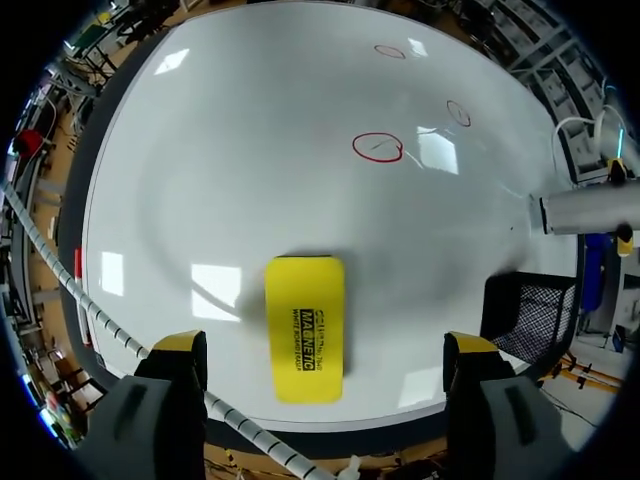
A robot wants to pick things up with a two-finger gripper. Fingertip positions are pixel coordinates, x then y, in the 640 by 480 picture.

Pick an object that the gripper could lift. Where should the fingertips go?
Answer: [[258, 330], [353, 328]]

